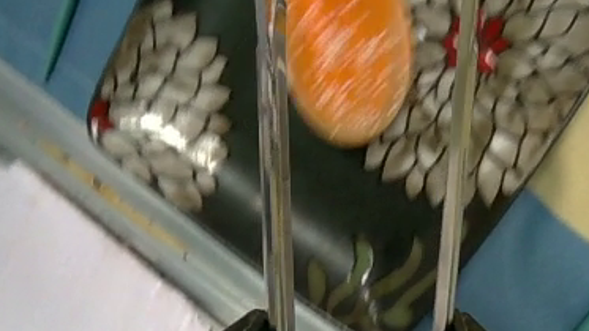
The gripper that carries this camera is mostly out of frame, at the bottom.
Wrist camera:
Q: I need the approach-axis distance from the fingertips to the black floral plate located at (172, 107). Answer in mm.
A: 169
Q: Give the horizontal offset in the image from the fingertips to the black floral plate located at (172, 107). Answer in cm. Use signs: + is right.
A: -10.1
